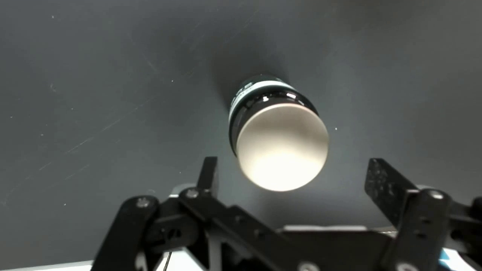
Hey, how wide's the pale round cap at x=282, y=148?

Around 5.2 centimetres across.

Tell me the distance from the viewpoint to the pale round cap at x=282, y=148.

Estimated at 15.7 centimetres.

